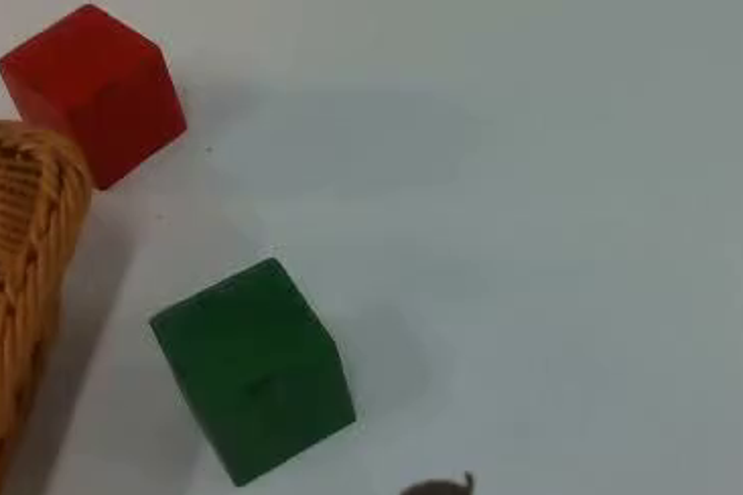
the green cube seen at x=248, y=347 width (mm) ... 50
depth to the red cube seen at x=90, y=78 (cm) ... 51.2
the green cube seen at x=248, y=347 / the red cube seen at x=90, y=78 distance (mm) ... 163
